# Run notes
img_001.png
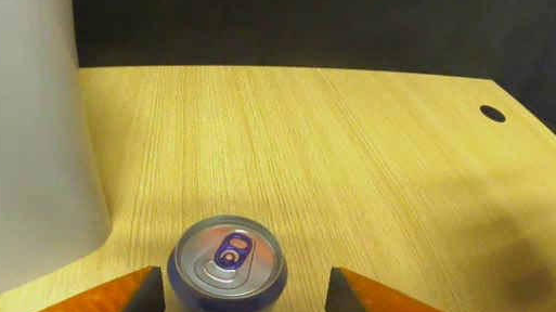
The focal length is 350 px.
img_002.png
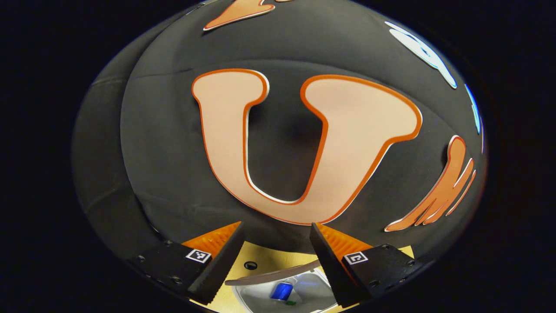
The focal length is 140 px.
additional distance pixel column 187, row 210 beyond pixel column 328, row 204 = 3.8 inches
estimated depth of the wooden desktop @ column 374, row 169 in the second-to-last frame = 16.2 inches
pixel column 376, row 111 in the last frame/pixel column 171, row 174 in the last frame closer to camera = pixel column 376, row 111 in the last frame
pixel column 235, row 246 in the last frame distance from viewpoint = 4.1 inches
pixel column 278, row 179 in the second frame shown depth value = 7.8 inches
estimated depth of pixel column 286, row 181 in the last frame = 7.7 inches
